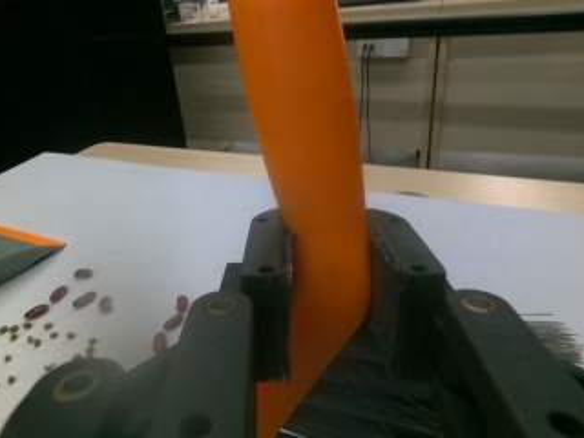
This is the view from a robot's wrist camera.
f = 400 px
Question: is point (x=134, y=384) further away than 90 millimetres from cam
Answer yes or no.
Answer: No.

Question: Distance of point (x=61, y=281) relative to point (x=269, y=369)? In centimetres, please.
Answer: 31.9

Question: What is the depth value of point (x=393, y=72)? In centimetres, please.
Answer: 135.8

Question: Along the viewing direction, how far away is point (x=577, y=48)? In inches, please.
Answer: 45.3

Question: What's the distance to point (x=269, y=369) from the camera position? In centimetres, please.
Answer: 7.4

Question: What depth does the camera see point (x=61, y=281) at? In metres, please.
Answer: 0.329

